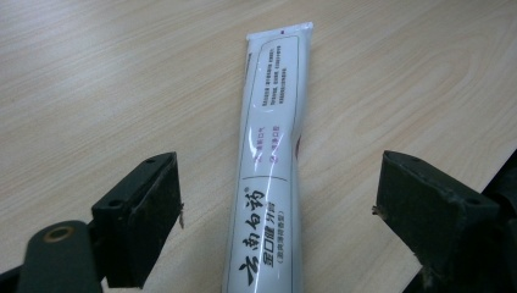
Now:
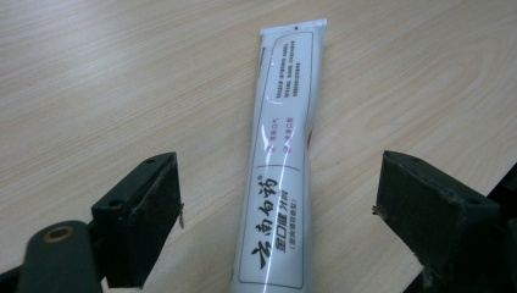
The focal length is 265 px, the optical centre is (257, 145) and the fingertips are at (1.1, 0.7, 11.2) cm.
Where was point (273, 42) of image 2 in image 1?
[260, 47]
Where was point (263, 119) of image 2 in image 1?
[250, 128]
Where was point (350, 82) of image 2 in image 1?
[339, 85]
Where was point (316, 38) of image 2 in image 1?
[302, 42]
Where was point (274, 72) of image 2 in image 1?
[261, 79]
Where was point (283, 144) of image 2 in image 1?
[270, 154]
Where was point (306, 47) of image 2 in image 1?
[292, 51]
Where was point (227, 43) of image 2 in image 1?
[213, 49]
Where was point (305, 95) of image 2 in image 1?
[291, 102]
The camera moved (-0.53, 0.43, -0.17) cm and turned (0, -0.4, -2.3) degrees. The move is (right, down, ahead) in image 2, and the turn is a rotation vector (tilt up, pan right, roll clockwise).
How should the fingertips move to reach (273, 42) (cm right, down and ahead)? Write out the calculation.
Match in image 1: (260, 47)
Lens distortion: small
With the camera's turn undone = (260, 47) rotated by (0, 0.4, 2.3) degrees = (266, 47)
Parallax in x = 266 - 273 = -7 px, too small to triangulate
Depth by eye ≈ 17.0 cm
Right of the camera = (x - centre x) * depth / focal length = (273 - 257) * 17.0 / 265 = 1.0 cm
Down from the camera = (y - centre y) * depth / focal length = (42 - 145) * 17.0 / 265 = -6.6 cm
Offset = (right, down, depth) - fingertips = (1.0, -6.6, 17.0) - (1.1, 0.7, 11.2) = (-0.1, -7.3, 5.8) cm
Is that point where the fingertips would close? no
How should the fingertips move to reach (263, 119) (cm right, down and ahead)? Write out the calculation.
Match in image 1: (250, 128)
Lens distortion: small, but there's too little parallax to triangulate reliably
Depth by eye ≈ 12.6 cm
Right of the camera = (x - centre x) * depth / focal length = (263 - 257) * 12.6 / 265 = 0.3 cm
Down from the camera = (y - centre y) * depth / focal length = (119 - 145) * 12.6 / 265 = -1.2 cm
Offset = (right, down, depth) - fingertips = (0.3, -1.2, 12.6) - (1.1, 0.7, 11.2) = (-0.8, -1.9, 1.4) cm
Is that point where the fingertips would close? no
